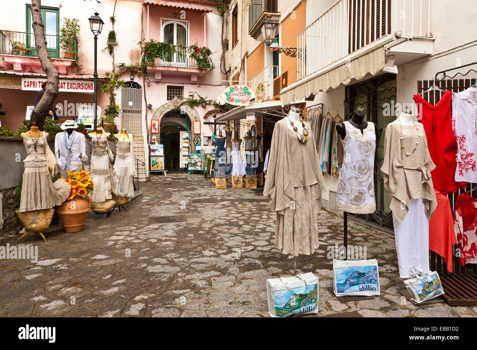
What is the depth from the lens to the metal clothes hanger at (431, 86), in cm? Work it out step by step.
Edge pixels: (417, 90), (445, 89)
Physical span across the view ~ 30.9 cm
Span in the image = sqrt((445 - 417)**2 + (90 - 89)**2) = 28 px
Focal length ~ 330 px
Distance = focal length * physical span / span in the image = 330 * 30.9 / 28 = 364.2 cm
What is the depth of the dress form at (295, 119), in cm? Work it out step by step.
Edge pixels: (294, 105), (296, 131)
Physical span across the view ~ 27.5 cm
Span in the image = sqrt((296 - 294)**2 + (131 - 105)**2) = 26 px
Distance = focal length * physical span / span in the image = 330 * 27.5 / 26 = 349.0 cm
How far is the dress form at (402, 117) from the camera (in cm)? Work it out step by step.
Edge pixels: (393, 122), (414, 122)
Physical span across the view ~ 22.7 cm
Span in the image = 414 - 393 = 21 px
Distance = focal length * physical span / span in the image = 330 * 22.7 / 21 = 356.7 cm
